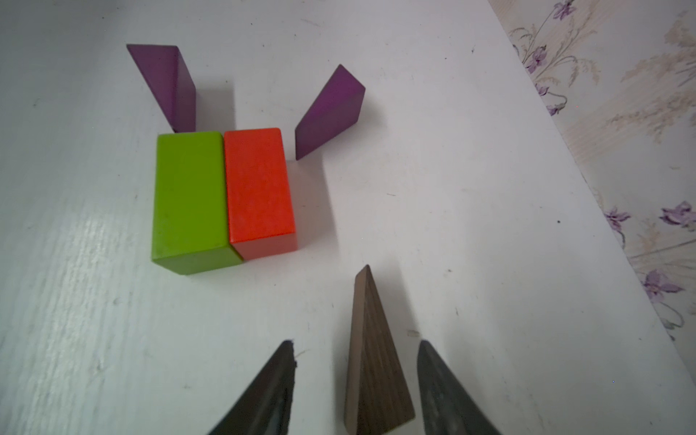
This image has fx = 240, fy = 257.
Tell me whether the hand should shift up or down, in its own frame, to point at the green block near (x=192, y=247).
up
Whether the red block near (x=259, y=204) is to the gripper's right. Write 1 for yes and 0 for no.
0
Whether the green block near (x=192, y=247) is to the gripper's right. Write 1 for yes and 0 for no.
0
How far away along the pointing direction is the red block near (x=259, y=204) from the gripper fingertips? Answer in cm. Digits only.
4.4
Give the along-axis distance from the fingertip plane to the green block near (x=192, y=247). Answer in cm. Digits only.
2.5
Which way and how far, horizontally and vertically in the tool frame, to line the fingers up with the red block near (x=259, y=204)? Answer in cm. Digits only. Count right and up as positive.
-4.5, 4.0
